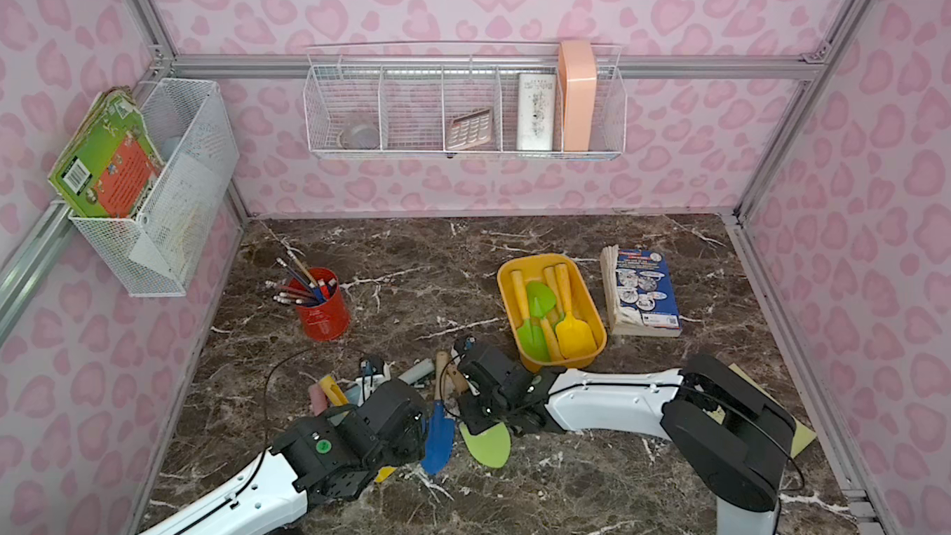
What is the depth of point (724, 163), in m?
1.176
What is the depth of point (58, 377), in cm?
72.9
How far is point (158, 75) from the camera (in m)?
0.909
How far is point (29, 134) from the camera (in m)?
0.679
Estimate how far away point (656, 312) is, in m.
1.029
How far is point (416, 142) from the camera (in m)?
1.130
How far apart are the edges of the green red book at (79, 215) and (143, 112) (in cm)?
18.4
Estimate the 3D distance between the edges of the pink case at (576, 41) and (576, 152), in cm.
18.2
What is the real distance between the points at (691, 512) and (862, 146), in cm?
69.1
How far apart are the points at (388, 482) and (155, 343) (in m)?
0.498
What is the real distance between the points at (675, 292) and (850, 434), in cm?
38.3
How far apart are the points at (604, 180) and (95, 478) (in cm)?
110.2
